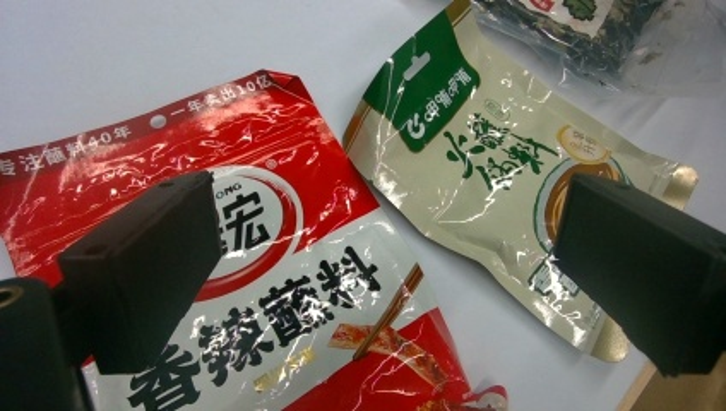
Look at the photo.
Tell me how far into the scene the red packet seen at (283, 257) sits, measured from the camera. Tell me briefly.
Estimated at 17.8 cm.

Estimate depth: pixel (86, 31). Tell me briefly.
About 22.3 cm.

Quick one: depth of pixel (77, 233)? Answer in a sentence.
I'd say 16.4 cm.

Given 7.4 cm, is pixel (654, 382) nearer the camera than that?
no

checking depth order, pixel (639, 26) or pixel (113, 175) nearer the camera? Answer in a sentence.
Pixel (113, 175) is in front.

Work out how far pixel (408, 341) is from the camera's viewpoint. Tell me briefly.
Approximately 15.6 cm.

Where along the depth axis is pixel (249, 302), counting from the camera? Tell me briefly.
Roughly 16.5 cm.

